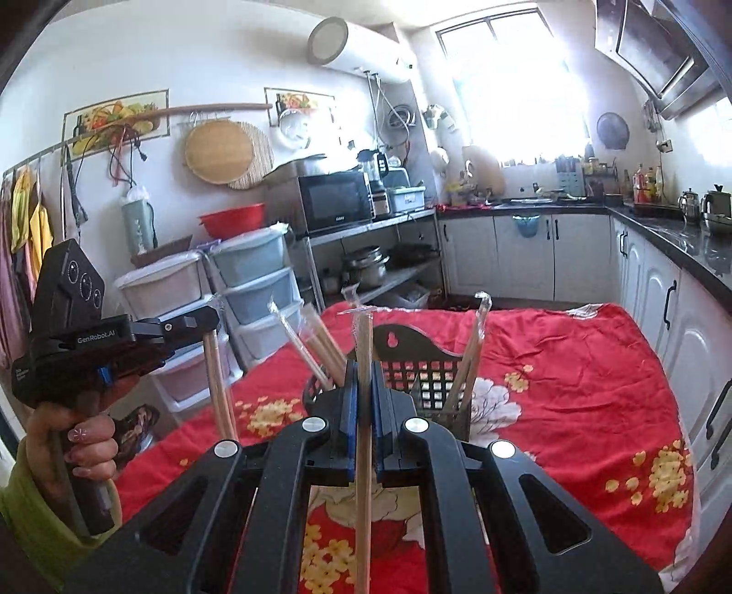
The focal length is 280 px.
Between the red floral cloth at (x=572, y=365) and the microwave at (x=336, y=199), the greater distance from the camera belongs to the microwave.
From where the picture was taken, the surface at (x=283, y=176) is about 47.0 in away.
Measured from the camera, the surface at (x=310, y=98) is 58.9 in away.
Between the surface at (x=588, y=202) and the surface at (x=181, y=368), the object deeper in the scene is the surface at (x=588, y=202).
Taking depth into account, the red floral cloth at (x=572, y=365) and the microwave at (x=336, y=199) are 45.9 in apart.
Comparing the surface at (x=317, y=334) and the surface at (x=408, y=332), the more distant object is the surface at (x=408, y=332).
The real-world distance between the surface at (x=283, y=176) and the surface at (x=408, y=332) is approximately 46.0 in.
The 3D distance between the surface at (x=317, y=334) and the surface at (x=588, y=202) comes to 80.6 in.
